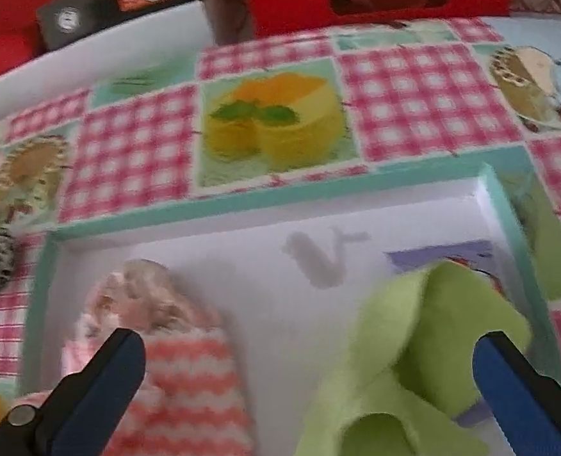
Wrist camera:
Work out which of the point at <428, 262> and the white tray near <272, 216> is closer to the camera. The point at <428, 262>.
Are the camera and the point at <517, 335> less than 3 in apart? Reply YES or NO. NO.
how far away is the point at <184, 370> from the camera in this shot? 7.2 in.
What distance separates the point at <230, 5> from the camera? 17.6 in.
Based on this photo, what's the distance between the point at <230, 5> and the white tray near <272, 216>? 13.9 in.
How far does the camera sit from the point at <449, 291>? 6.2 in.
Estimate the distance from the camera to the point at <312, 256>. 8.9 in.
